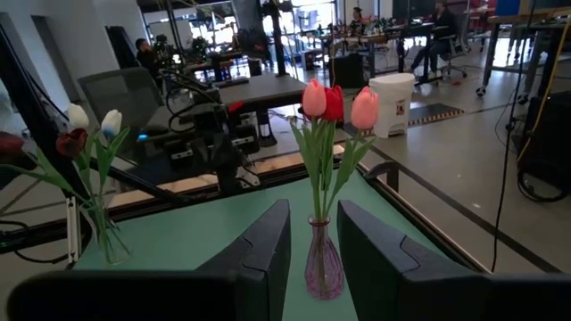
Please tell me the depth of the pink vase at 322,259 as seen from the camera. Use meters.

approximately 0.457m

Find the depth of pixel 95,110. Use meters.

approximately 1.605m

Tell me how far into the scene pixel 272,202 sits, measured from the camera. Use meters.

approximately 0.738m

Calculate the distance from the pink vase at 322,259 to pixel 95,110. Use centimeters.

approximately 166.9cm

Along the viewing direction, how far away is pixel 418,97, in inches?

approximately 156.7in

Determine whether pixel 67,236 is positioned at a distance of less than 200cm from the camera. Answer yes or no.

yes

